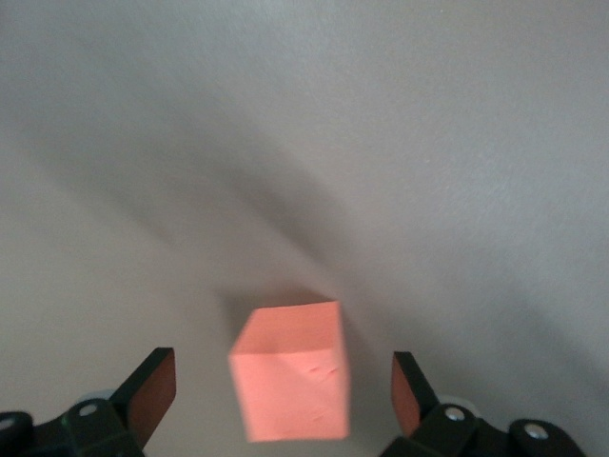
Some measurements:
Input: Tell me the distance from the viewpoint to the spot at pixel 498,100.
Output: 211 mm.
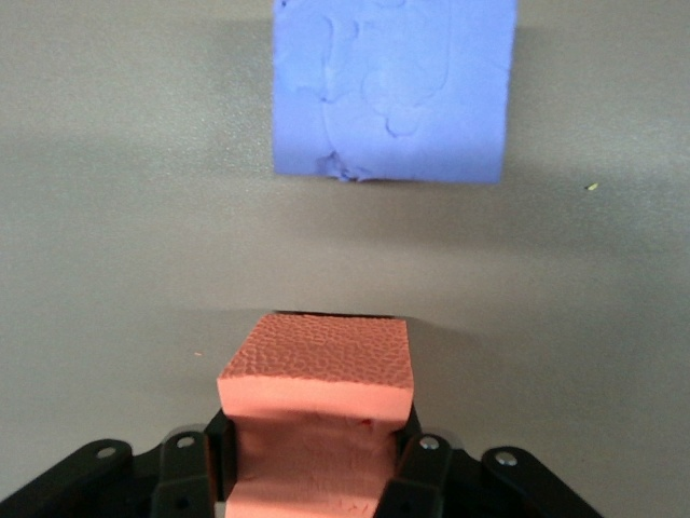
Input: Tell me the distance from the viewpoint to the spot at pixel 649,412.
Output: 181 mm.
